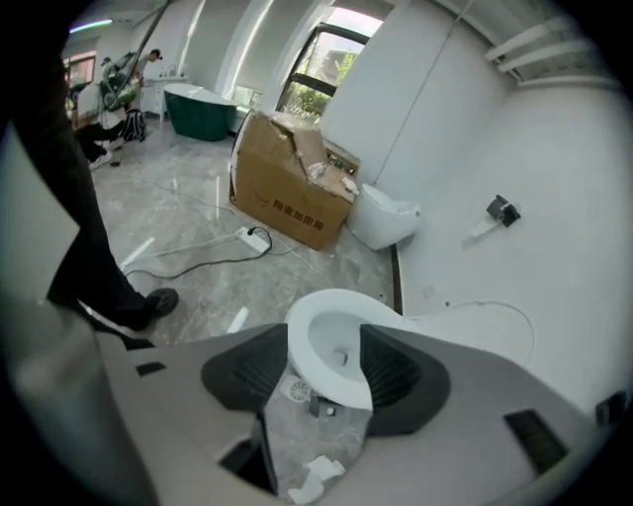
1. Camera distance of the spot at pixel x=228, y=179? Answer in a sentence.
The camera is separated from the spot at pixel x=228, y=179 by 1.200 m.
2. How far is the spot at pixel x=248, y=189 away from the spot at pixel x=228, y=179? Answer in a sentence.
The distance separating the spot at pixel x=248, y=189 and the spot at pixel x=228, y=179 is roughly 0.540 m.
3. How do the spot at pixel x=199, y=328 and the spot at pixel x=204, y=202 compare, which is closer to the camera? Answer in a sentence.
Weighing the spot at pixel x=199, y=328 against the spot at pixel x=204, y=202 for camera distance, the nearer is the spot at pixel x=199, y=328.
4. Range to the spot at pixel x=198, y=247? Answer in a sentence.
Seen from the camera, the spot at pixel x=198, y=247 lies at a depth of 0.744 m.
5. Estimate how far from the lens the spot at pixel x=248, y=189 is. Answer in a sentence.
The spot at pixel x=248, y=189 sits 0.908 m from the camera.
